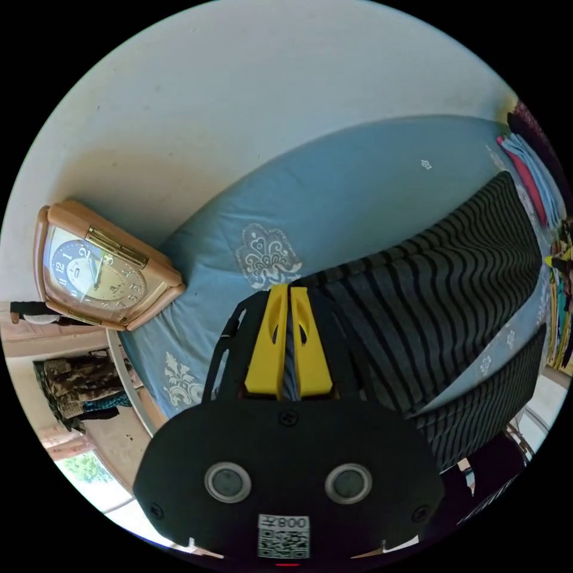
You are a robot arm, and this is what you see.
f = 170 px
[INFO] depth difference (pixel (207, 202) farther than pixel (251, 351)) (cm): 28.9
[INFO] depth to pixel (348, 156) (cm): 29.0
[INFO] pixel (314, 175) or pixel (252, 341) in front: pixel (252, 341)
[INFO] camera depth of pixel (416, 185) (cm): 25.6
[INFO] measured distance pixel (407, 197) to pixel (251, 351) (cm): 39.0
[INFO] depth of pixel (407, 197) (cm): 26.3
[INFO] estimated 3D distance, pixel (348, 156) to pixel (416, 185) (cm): 16.5
